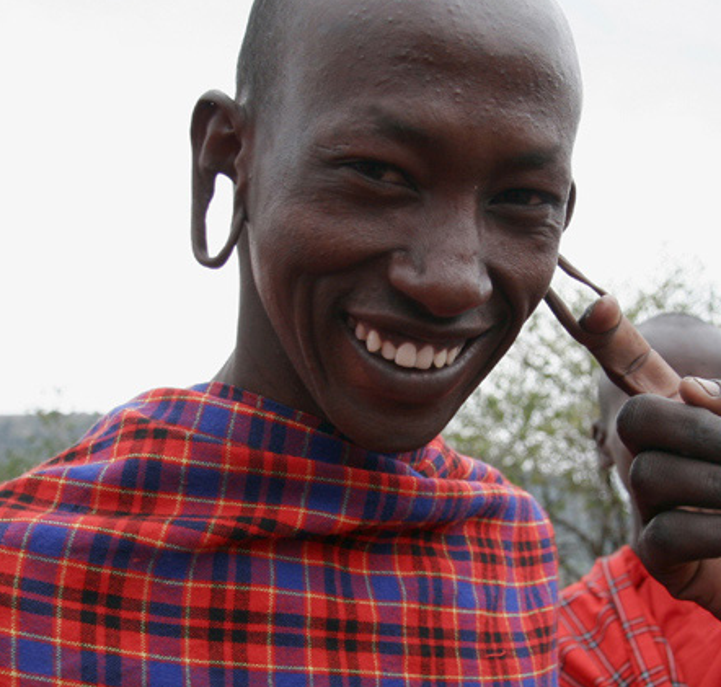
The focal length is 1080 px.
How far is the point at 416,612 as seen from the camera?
1.86 metres

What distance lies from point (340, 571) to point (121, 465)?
41 cm

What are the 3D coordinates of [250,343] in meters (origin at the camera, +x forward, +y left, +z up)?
(1.92, 0.20, 0.00)

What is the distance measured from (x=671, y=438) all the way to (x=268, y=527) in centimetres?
66

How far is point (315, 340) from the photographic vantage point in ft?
5.54

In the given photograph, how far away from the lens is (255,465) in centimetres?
181

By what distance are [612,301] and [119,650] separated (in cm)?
94

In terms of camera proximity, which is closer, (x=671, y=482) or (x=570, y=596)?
(x=671, y=482)

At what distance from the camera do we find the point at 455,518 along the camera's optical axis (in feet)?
6.54

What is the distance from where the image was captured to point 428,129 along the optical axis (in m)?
1.58

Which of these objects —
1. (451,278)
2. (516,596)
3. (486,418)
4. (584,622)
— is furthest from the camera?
(486,418)

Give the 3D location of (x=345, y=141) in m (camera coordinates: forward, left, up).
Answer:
(1.61, 0.02, 0.30)

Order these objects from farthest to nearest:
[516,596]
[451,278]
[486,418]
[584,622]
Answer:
[486,418] > [584,622] > [516,596] > [451,278]

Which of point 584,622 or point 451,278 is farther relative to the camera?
point 584,622

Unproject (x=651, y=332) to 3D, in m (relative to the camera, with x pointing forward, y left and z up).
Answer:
(4.04, -1.09, 0.04)

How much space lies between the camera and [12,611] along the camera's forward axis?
162 cm

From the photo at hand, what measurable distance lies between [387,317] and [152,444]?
20.0 inches

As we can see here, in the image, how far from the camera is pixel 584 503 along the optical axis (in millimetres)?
14146

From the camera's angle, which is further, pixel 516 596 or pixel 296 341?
pixel 516 596

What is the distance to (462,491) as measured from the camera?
2008 millimetres

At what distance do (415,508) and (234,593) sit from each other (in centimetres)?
37

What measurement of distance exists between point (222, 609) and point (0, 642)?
33 centimetres

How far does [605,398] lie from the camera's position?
3881mm
